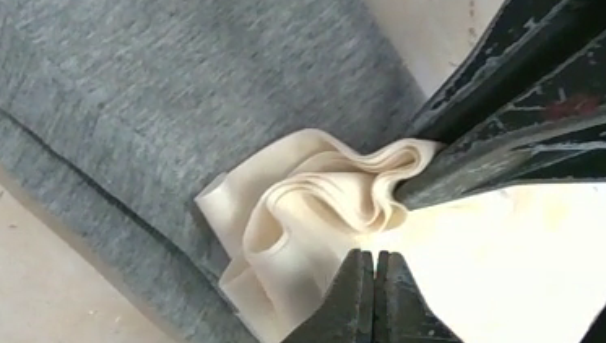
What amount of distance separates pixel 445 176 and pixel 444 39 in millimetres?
59

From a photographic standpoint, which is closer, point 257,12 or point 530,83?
point 530,83

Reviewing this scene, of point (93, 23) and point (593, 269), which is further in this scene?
point (593, 269)

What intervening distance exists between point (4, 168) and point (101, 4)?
1.53 inches

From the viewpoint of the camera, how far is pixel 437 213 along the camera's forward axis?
0.192 m

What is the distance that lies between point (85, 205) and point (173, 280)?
2.5 centimetres

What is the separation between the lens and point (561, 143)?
0.139 meters

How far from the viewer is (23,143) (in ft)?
0.481

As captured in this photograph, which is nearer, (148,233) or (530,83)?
(530,83)

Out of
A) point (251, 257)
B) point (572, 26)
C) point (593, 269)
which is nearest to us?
point (572, 26)

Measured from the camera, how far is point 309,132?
0.535ft

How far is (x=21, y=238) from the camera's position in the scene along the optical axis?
0.152m

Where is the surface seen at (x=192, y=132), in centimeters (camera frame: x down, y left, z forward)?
(-0.9, 2.4, 15.8)

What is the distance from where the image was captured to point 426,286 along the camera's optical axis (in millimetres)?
190

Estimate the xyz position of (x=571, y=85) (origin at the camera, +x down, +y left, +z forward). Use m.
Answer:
(-0.015, -0.048, 0.121)

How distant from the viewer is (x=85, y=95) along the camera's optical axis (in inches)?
5.86

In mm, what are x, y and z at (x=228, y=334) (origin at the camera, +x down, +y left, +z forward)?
(38, 17, 165)

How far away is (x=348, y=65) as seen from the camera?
17.2 cm

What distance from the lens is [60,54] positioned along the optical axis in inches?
5.80

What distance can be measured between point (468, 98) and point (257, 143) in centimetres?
5.0

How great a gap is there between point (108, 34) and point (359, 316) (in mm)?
84

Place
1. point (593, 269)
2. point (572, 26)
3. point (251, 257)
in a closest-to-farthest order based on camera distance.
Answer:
point (572, 26), point (251, 257), point (593, 269)
